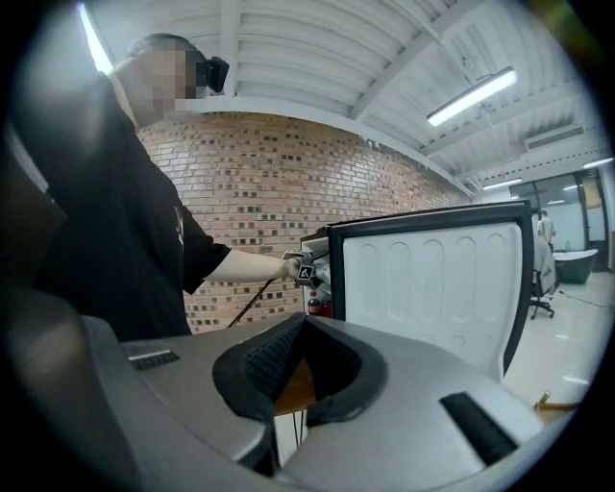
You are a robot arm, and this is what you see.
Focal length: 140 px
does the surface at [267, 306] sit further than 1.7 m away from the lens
No.
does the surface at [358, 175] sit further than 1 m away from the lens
Yes.
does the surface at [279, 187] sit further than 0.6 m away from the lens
Yes.
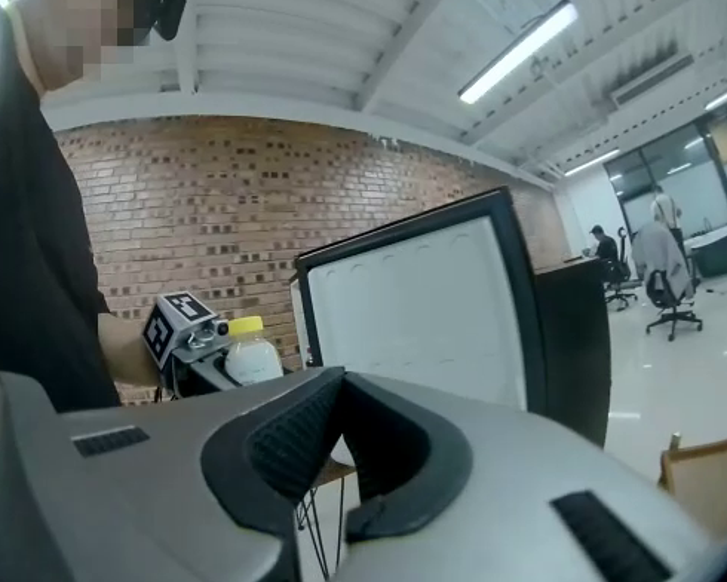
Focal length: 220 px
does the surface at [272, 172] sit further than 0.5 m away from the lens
Yes.
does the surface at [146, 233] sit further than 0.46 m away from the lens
Yes.
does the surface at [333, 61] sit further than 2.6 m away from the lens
No.
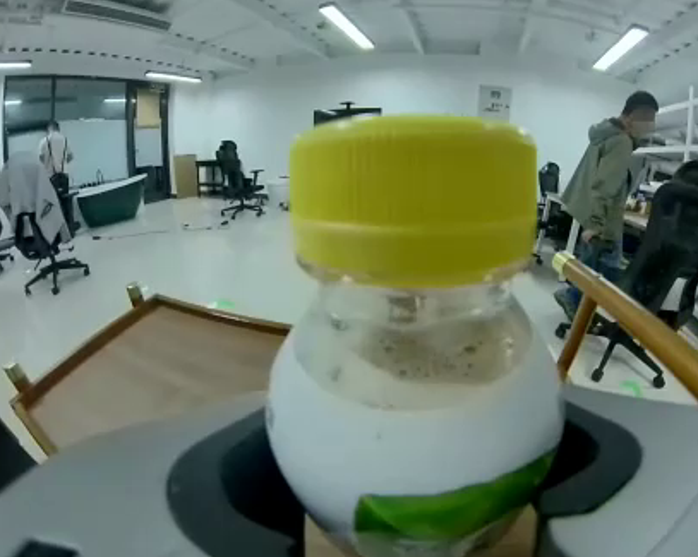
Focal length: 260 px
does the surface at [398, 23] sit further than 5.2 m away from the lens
No.
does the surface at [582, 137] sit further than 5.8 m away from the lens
No.
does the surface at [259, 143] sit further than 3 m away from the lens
Yes.
